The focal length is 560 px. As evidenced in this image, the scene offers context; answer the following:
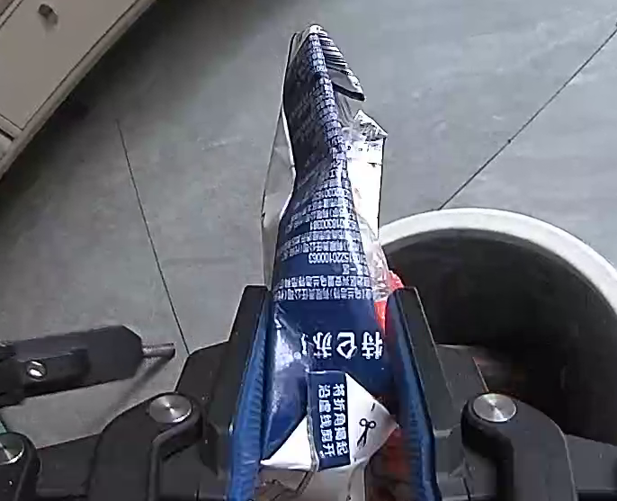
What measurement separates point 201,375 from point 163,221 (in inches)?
34.45

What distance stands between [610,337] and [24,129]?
1.325 meters

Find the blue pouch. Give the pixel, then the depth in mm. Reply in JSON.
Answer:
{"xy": [326, 221], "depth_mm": 120}

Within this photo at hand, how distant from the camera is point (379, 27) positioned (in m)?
0.822

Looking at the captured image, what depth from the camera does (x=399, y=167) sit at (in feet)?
2.283

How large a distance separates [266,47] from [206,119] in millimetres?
176

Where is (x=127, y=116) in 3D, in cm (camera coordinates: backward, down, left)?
(-118.0, -29.3, 41.3)

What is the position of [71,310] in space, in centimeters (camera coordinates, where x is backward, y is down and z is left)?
(-99.2, 12.7, 45.2)

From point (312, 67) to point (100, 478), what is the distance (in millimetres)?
109

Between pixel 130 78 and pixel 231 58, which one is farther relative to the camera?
pixel 130 78

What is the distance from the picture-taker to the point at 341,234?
0.118 metres

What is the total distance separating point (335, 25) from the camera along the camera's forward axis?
0.887m

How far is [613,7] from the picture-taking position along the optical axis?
1.928 feet

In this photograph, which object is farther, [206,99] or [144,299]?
[206,99]

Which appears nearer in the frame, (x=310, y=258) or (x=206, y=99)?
(x=310, y=258)

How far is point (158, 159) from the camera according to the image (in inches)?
40.27

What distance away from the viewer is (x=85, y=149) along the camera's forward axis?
48.62 inches

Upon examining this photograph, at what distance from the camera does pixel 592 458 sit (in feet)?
0.241
